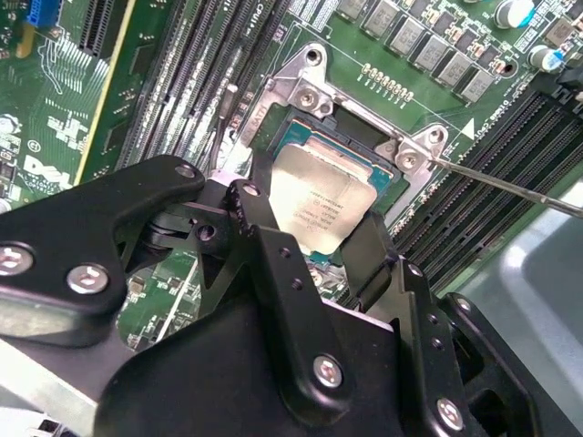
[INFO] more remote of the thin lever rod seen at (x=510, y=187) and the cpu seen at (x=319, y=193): the cpu
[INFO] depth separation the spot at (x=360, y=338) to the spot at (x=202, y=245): 0.02m
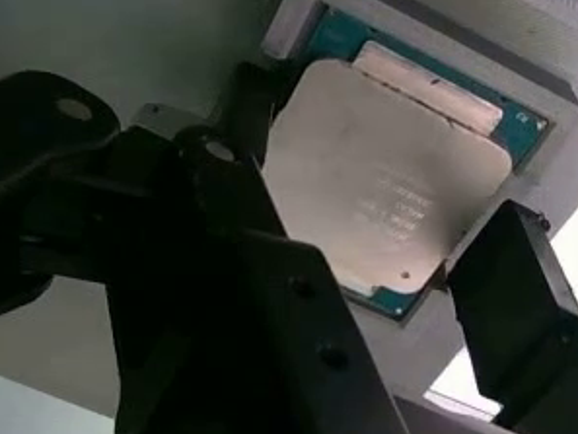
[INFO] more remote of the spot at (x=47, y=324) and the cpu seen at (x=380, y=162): the spot at (x=47, y=324)
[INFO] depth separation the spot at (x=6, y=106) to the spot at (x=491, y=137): 0.04m
